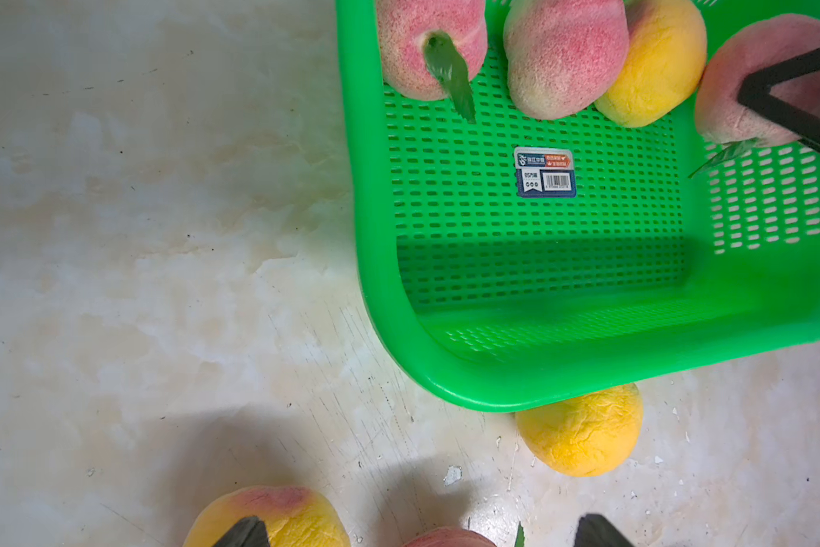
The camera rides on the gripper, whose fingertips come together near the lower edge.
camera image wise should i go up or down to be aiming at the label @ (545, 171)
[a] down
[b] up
b
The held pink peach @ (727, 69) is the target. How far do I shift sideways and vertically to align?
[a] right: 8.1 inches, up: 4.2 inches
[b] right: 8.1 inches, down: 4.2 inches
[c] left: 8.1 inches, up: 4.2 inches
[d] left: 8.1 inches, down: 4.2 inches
a
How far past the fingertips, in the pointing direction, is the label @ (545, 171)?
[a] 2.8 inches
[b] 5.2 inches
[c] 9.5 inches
c
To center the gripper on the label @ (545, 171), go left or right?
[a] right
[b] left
a
